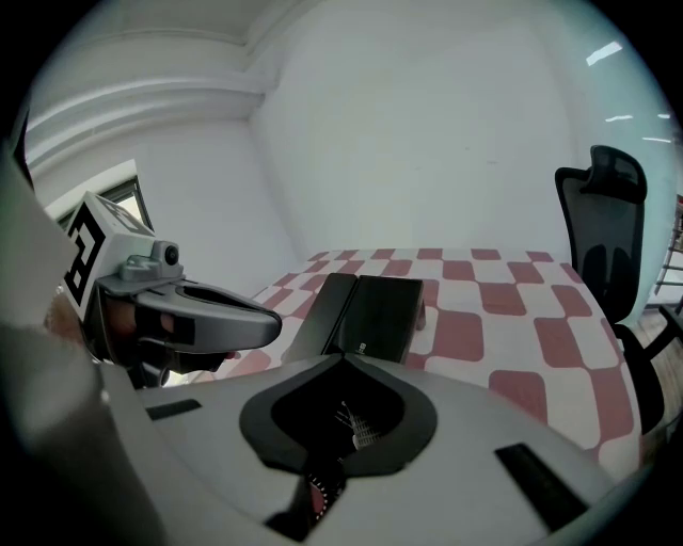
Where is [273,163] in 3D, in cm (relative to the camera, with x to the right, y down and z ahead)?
(-63.1, -97.0, 121.0)

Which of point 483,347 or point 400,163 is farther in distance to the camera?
point 400,163

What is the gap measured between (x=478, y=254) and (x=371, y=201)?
80.1 centimetres

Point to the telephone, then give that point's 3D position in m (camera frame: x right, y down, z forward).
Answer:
(371, 312), at (0.026, 0.039, 0.150)

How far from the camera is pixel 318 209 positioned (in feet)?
4.062

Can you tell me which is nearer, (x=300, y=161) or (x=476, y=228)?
(x=476, y=228)

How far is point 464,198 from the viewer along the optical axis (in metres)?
0.713

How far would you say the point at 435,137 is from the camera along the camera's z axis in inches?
24.58

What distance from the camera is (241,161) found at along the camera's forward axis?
1133 mm

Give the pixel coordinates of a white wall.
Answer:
(449, 128)

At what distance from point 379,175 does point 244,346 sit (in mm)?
1054

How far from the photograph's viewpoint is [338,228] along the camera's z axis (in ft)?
4.062

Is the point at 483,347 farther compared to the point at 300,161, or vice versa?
the point at 300,161

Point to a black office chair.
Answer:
(606, 212)

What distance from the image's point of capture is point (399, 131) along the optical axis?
2.274ft

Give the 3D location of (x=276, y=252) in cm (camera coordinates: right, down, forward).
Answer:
(-66.9, -20.0, 152.0)

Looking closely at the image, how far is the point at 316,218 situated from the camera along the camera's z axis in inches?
50.98

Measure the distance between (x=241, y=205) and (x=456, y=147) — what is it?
1.577 meters

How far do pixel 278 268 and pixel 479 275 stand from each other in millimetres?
1575

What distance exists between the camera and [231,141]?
101.5cm
